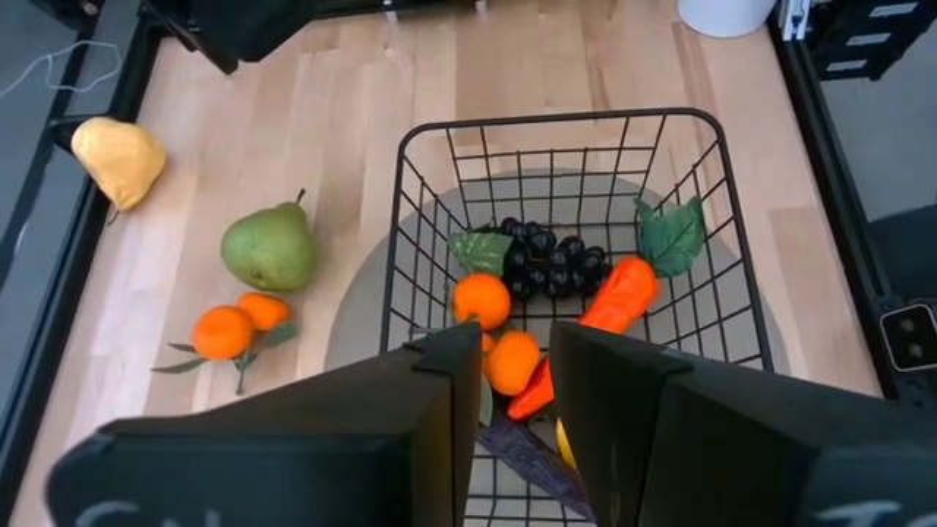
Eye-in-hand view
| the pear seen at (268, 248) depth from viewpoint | 394 mm |
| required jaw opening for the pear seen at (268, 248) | 75 mm |
